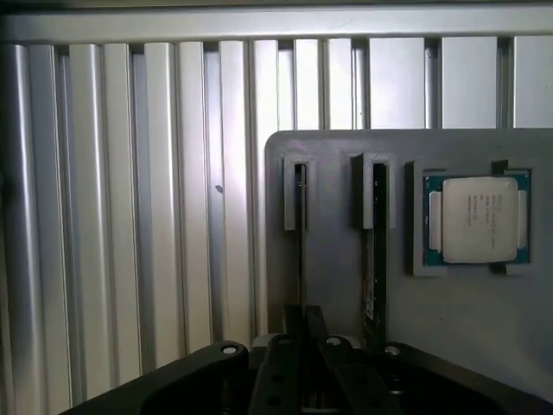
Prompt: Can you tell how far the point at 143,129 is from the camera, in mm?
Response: 187 mm

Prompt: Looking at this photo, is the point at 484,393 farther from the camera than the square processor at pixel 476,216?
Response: No

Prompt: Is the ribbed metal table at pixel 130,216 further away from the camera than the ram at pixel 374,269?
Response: Yes

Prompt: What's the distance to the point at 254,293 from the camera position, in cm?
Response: 18.9 cm

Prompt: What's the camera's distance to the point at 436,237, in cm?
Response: 16.4 cm

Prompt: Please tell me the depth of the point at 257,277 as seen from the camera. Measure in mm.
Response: 188 mm

